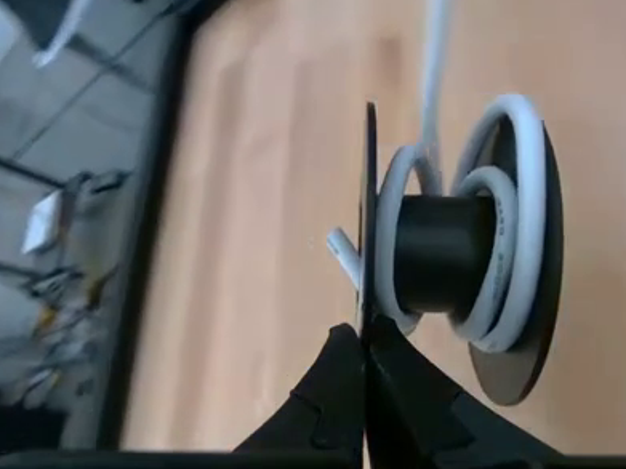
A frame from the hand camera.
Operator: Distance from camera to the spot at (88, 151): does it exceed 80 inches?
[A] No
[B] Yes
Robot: [B]
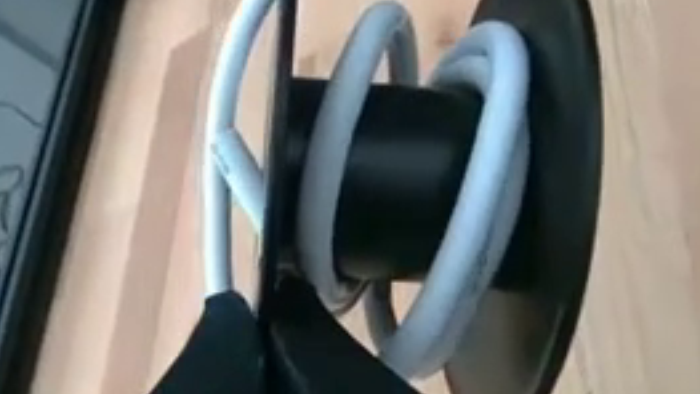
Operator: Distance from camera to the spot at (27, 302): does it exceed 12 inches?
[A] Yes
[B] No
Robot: [A]
